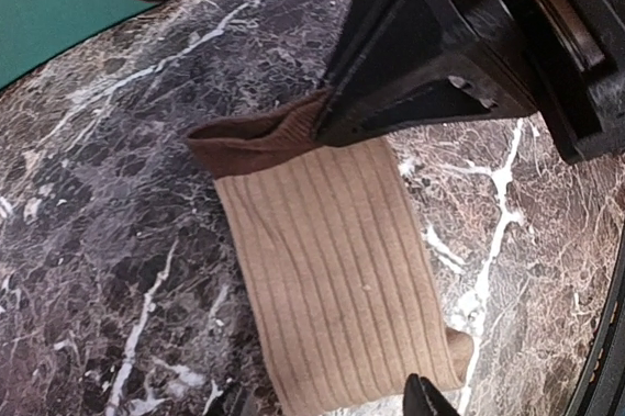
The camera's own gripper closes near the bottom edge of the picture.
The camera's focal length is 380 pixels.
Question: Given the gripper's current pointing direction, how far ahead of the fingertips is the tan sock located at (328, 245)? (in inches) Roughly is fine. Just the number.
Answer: 3

